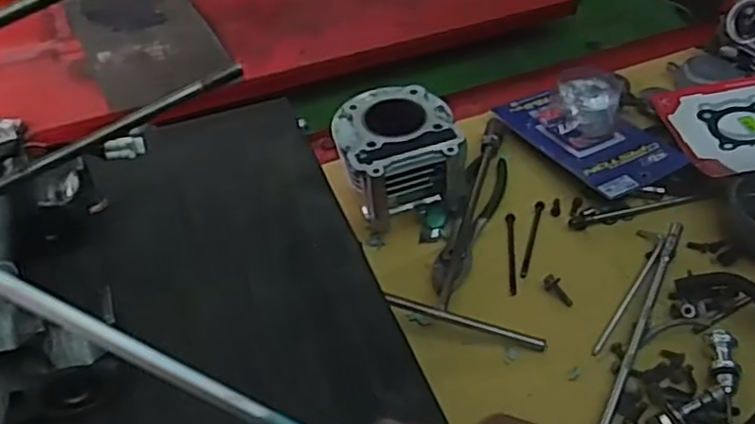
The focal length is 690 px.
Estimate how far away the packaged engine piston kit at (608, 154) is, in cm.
77.0
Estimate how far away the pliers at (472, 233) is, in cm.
69.1
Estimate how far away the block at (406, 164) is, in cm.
69.9
